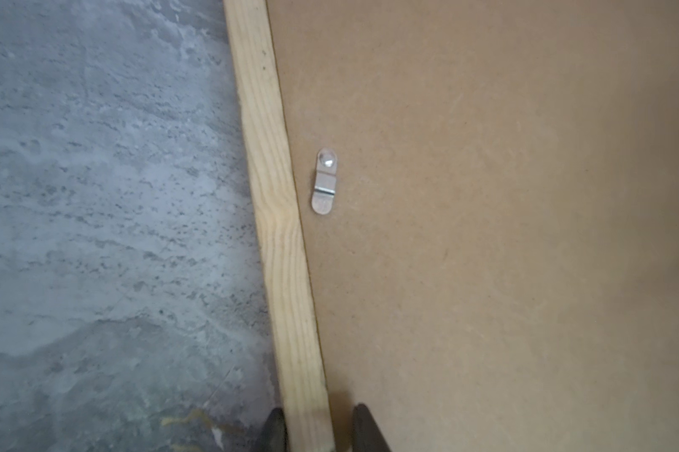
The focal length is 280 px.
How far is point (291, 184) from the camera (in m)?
0.10
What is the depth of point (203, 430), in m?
0.10
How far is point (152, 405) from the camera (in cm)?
9.8
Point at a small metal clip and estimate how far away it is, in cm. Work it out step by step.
Position in the image: (325, 159)
Edges: (321, 214), (329, 149)
Size in the image = √((329 − 321)² + (214 − 149)²) = 65 px
Real size ≈ 2.4 cm
Depth = focal length × real size / size in the image = 280 × 2.4 / 65 = 10.3 cm
